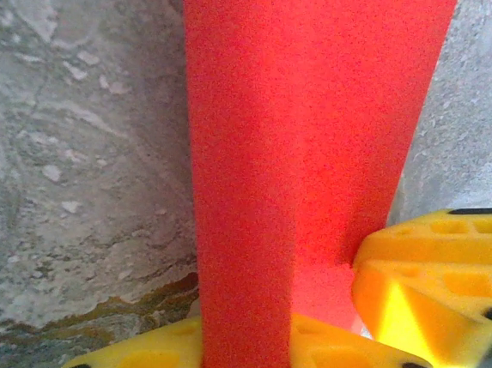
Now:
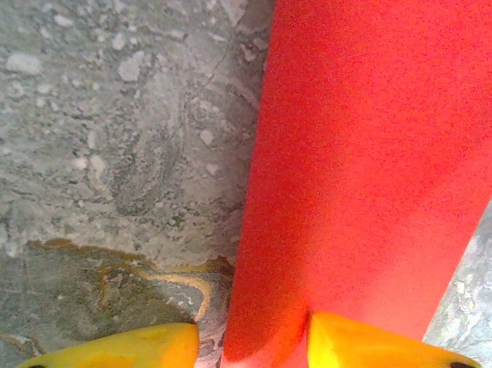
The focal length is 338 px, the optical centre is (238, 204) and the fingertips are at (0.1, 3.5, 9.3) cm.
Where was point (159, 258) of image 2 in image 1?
[33, 317]
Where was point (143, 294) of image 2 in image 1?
[25, 361]
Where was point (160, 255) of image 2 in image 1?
[33, 313]
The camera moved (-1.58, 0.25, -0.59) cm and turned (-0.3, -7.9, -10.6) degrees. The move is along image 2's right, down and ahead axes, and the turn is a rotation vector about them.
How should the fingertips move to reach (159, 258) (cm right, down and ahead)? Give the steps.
Same point in image 1: (33, 317)
Lens distortion: small
Without the rotation = (33, 317) rotated by (0.3, 7.9, 10.6) degrees = (77, 274)
Parallax in x = 77 - 159 = -82 px
Pixels from centre = 77 - 238 = -161 px
Depth = (focal length * move right - pixels from centre * move ahead) / parallax = (338 * (-1.58) - (-161) * (-0.59)) / (-82) = (-534.04 - 94.99) / (-82) = -629.03 / (-82) = 7.7 cm
Right of the camera = (x - centre x) * depth / focal length = (159 - 238) * 7.7 / 338 = -1.8 cm
Down from the camera = (y - centre y) * depth / focal length = (258 - 204) * 7.7 / 338 = 1.2 cm
Offset = (right, down, depth) - fingertips = (-1.8, 1.2, 7.7) - (0.1, 3.5, 9.3) = (-1.9, -2.3, -1.6) cm
If I closed now, would that point be between the fingertips? no
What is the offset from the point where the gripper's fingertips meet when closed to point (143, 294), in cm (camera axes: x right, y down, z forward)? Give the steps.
Same point in image 1: (25, 361)
Lens distortion: small
Without the rotation = (25, 361) rotated by (0.3, 7.9, 10.6) degrees = (63, 313)
Parallax in x = 63 - 143 = -80 px
Pixels from centre = 63 - 238 = -175 px
Depth = (focal length * move right - pixels from centre * move ahead) / parallax = (338 * (-1.58) - (-175) * (-0.59)) / (-80) = (-534.04 - 103.25) / (-80) = -637.29 / (-80) = 8.0 cm
Right of the camera = (x - centre x) * depth / focal length = (143 - 238) * 8.0 / 338 = -2.2 cm
Down from the camera = (y - centre y) * depth / focal length = (294 - 204) * 8.0 / 338 = 2.1 cm
Offset = (right, down, depth) - fingertips = (-2.2, 2.1, 8.0) - (0.1, 3.5, 9.3) = (-2.3, -1.4, -1.3) cm
If I closed now, would that point be between the fingertips? no
